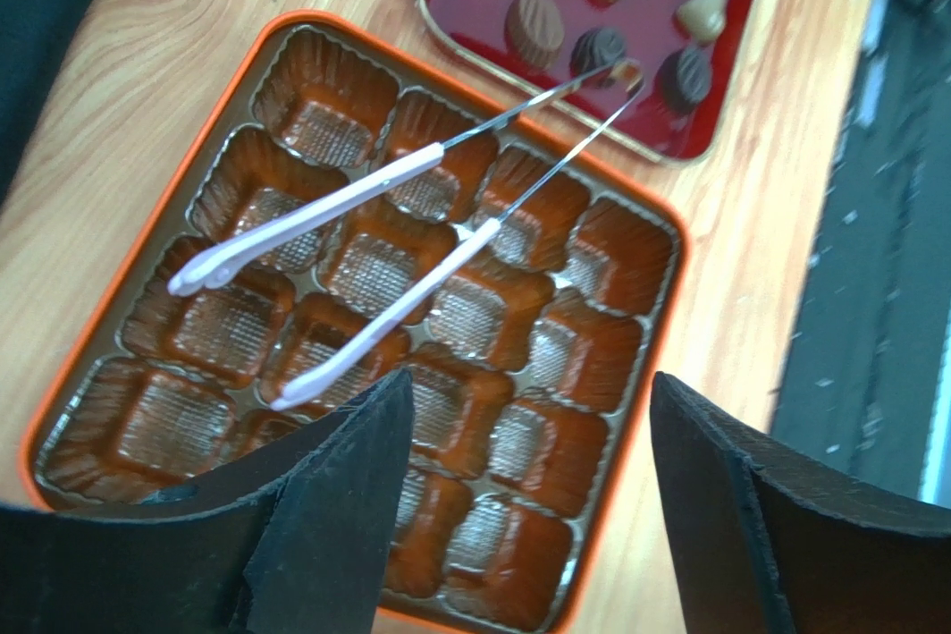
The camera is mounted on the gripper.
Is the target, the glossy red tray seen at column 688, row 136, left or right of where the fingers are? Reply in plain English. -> I'm going with right.
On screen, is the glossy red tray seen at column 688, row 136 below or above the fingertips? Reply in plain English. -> In the shot, the glossy red tray seen at column 688, row 136 is above the fingertips.
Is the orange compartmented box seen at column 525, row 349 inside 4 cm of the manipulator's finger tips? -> No
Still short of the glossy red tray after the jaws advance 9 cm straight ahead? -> Yes
